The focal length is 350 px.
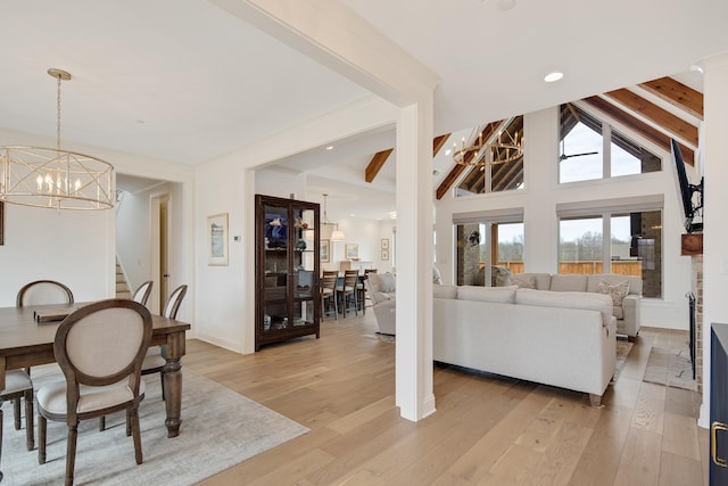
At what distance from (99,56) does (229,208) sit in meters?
2.45

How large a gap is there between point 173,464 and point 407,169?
2.51 m

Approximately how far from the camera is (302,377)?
3623 millimetres

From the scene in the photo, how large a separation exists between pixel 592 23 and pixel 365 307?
6976 millimetres

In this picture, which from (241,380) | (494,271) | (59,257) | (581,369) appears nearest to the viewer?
(581,369)

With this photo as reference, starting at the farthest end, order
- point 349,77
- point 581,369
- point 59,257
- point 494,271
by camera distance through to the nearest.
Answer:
point 494,271 > point 59,257 > point 581,369 > point 349,77

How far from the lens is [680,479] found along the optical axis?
193 cm

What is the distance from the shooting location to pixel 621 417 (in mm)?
2711

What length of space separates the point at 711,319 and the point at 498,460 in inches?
74.5

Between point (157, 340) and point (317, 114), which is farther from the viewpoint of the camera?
point (317, 114)

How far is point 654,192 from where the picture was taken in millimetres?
6184

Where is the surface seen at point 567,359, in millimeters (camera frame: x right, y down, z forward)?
(1763, 1008, 3045)

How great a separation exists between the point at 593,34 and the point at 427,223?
165cm

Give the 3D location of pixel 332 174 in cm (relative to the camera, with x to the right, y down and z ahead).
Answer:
(-60, -130, 667)

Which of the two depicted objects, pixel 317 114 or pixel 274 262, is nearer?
pixel 317 114

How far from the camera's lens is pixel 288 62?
263 cm

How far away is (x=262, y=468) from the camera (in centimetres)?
207

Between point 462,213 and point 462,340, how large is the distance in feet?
18.7

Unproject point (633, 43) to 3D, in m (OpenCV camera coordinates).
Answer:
(1.84, -1.36, 2.39)

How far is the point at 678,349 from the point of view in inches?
181

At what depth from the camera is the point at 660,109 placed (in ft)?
16.7

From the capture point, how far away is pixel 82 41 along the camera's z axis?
7.75ft

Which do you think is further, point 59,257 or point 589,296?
point 59,257
